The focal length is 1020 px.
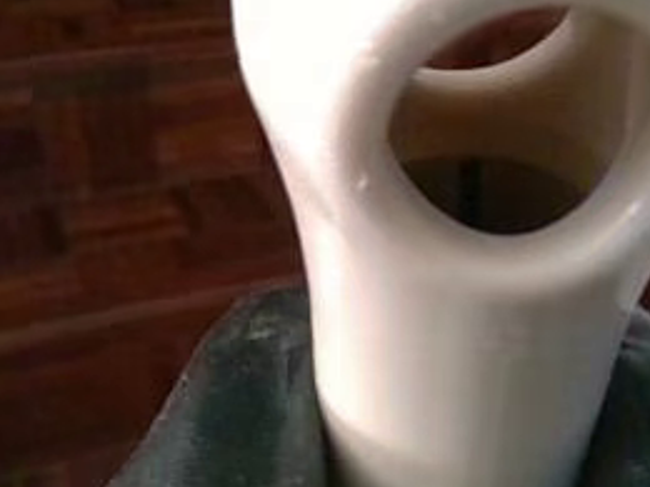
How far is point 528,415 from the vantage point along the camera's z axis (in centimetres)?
6.5

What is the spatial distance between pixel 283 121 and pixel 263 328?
0.022m

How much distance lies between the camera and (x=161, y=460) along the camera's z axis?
6.7cm

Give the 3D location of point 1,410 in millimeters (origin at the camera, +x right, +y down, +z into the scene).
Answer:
(-279, 144, 889)

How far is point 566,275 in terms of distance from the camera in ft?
0.195

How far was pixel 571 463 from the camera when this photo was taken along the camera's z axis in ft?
0.234

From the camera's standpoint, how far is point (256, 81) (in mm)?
61

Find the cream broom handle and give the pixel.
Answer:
(513, 36)

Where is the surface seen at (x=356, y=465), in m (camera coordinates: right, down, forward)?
(0.002, 0.016, 0.072)

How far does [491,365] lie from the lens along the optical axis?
0.205 feet

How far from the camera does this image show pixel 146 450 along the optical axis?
0.234ft

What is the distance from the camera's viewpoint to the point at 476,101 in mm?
68

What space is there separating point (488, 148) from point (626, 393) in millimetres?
21
